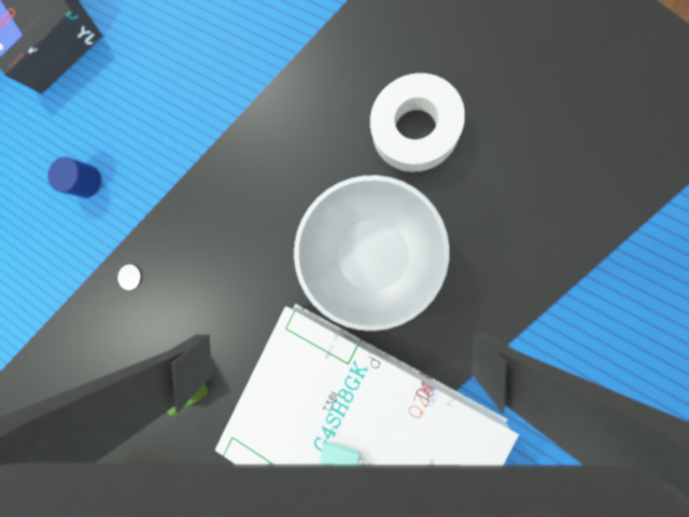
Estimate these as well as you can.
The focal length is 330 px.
- distant one of the box seen at (43, 39), the book seen at (353, 405): the box
- the bowl seen at (371, 252) distance from viewpoint: 258 millimetres
- distant one of the coin seen at (129, 277), the plug seen at (339, 455): the coin
- lens-to-spot at (5, 405) distance: 314 millimetres
